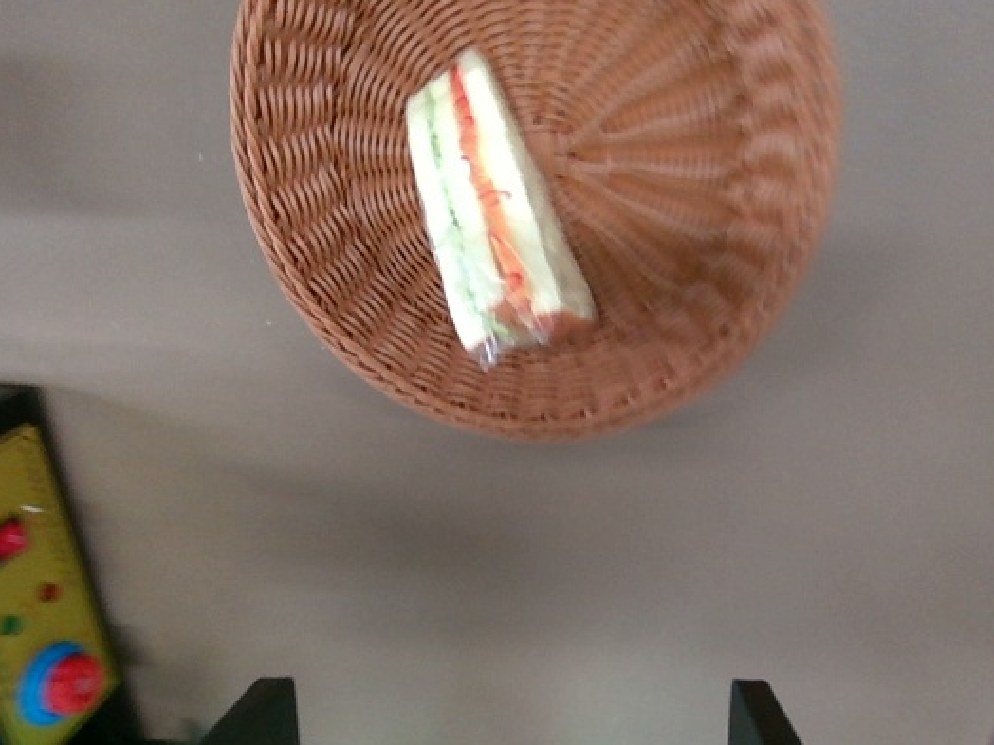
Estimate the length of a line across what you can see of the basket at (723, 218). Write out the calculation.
Physical size: about 29.4 cm
Edges: (249, 214), (824, 214)
Size in pixels = 824 - 249 = 575 px
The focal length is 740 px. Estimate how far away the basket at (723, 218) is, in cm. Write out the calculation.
Depth = focal length * physical size / size in pixels = 740 * 29.4 / 575 = 37.8 cm
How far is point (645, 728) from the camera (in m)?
0.586
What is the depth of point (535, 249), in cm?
32.8
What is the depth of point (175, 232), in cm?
44.2
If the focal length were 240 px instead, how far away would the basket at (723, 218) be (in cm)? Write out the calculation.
Depth = focal length * physical size / size in pixels = 240 * 29.4 / 575 = 12.3 cm
